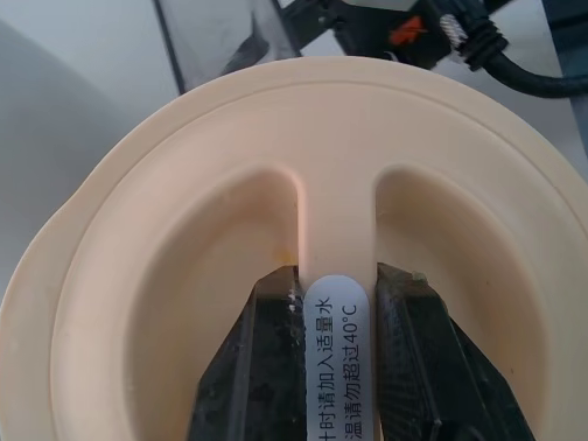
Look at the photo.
Operator: Figure out whether the spot at pixel (x=291, y=393) or the spot at pixel (x=329, y=205) is nearer the camera.
Robot: The spot at pixel (x=291, y=393)
Operator: the camera and the spot at pixel (x=426, y=253) less than 20 centimeters apart?
Robot: Yes
Operator: Give me the range from the camera to the spot at pixel (x=239, y=182).
Robot: 9.9 centimeters
